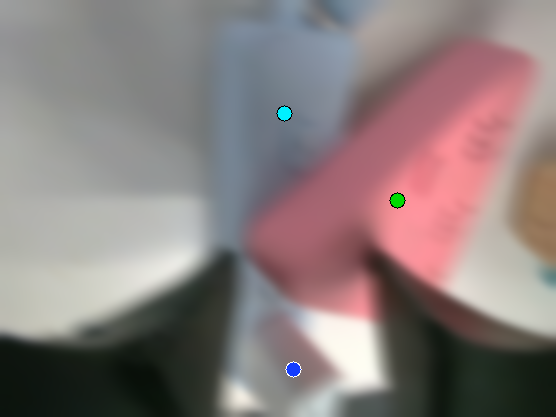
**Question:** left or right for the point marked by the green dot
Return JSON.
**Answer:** {"value": "right"}

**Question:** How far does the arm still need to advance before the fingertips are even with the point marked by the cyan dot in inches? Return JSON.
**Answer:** {"value_in": 0.8}

